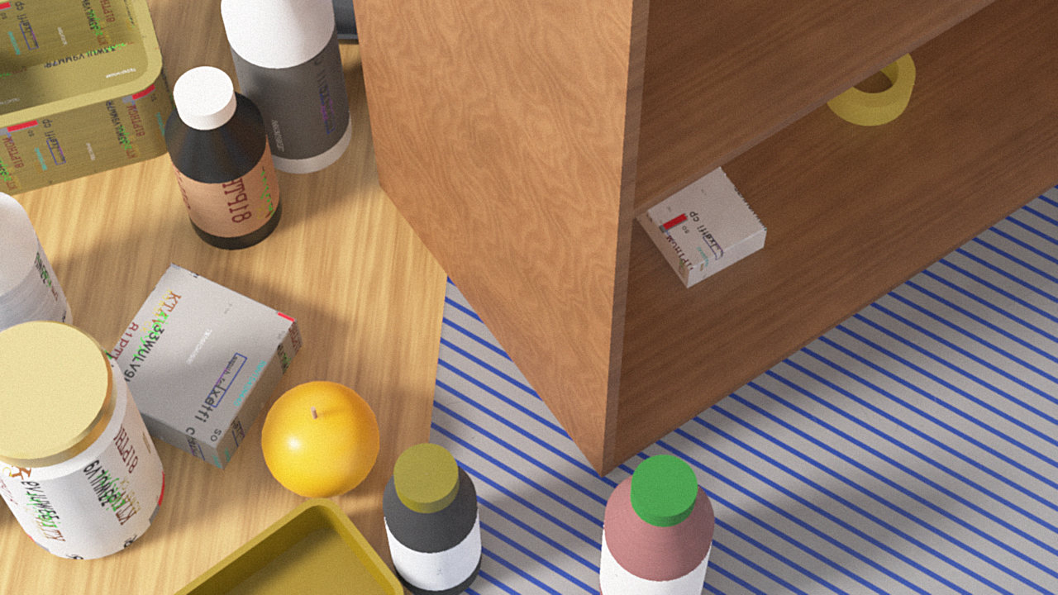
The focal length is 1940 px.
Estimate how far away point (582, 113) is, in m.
0.756
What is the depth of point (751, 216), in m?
1.061
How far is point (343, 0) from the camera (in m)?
1.164
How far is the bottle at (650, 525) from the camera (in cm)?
90.8
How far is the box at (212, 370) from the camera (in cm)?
103.2
